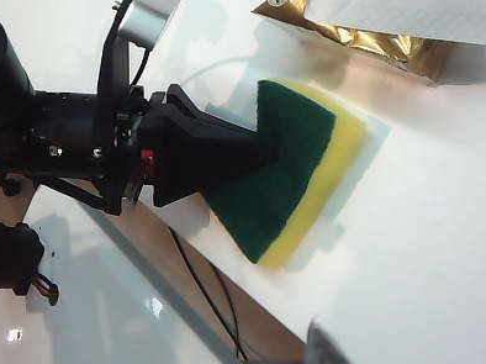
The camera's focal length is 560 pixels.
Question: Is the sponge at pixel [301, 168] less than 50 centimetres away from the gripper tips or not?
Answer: Yep.

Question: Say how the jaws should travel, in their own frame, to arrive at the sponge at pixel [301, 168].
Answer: 7.6 centimetres right, 11.2 centimetres down, 19.7 centimetres forward.

